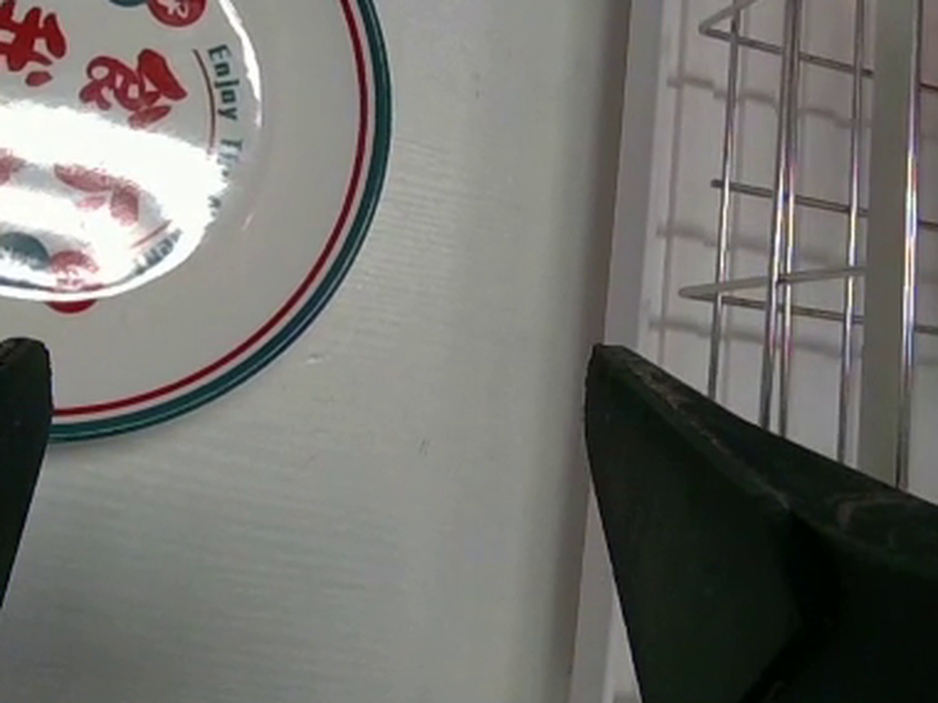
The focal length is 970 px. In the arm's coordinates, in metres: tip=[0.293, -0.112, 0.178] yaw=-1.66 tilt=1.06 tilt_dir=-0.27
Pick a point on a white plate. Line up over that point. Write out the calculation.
White plate: pixel (16, 50)
Spot straight below the gripper: (179, 380)
Gap right in the image: about -0.051 m
Gap up in the image: about 0.097 m
Image right, in the arm's axes = (cos(yaw), sin(yaw)) = (cos(-1.66), sin(-1.66)) = (-0.089, -0.996)
Image up, in the arm's axes = (-sin(yaw), cos(yaw)) = (0.996, -0.089)
Move = gap right * image right + gap up * image up = -0.051 * (-0.089, -0.996) + 0.097 * (0.996, -0.089) = (0.101, 0.042) m
Goal = tip + move = (0.293, -0.112) + (0.101, 0.042) = (0.394, -0.070) m
Distance to move = sqrt(0.101^2 + 0.042^2) = 0.109 m
Lined up already (within 0.02 m)? 0.109 >= 0.02, so no
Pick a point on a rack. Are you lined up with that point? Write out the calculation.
Rack: pixel (786, 1)
Spot straight below the gripper: (179, 380)
Gap right in the image: about 0.219 m
Gap up in the image: about 0.142 m
Image right, in the arm's axes = (cos(yaw), sin(yaw)) = (cos(-1.66), sin(-1.66)) = (-0.089, -0.996)
Image up, in the arm's axes = (-sin(yaw), cos(yaw)) = (0.996, -0.089)
Move = gap right * image right + gap up * image up = 0.219 * (-0.089, -0.996) + 0.142 * (0.996, -0.089) = (0.122, -0.231) m
Goal = tip + move = (0.293, -0.112) + (0.122, -0.231) = (0.415, -0.343) m
Distance to move = sqrt(0.122^2 + (-0.231)^2) = 0.261 m
Lined up (within 0.02 m)? 0.261 >= 0.02, so no
